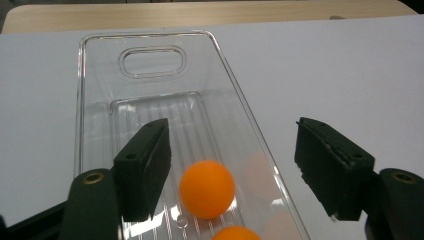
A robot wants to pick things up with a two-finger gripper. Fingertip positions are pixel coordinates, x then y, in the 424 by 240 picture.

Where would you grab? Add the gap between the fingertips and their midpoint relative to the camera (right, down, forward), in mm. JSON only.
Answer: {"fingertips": [[169, 176], [240, 214]], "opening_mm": 62, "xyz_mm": [-6, 58, 169]}

